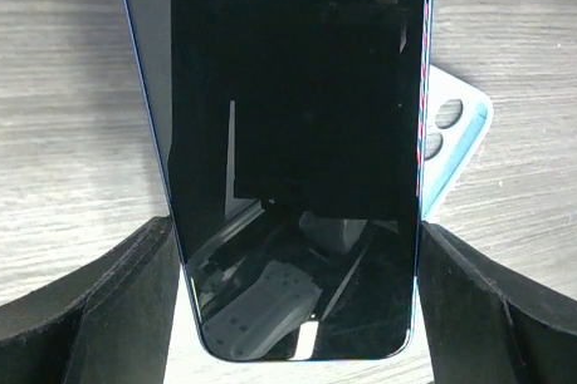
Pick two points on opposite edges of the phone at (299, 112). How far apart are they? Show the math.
True size ≈ 6.9 cm
Edge pixels: (148, 112), (424, 112)
Size in pixels = 424 - 148 = 276 px
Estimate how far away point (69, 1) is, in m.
0.141
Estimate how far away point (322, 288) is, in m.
0.147
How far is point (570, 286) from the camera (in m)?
0.376
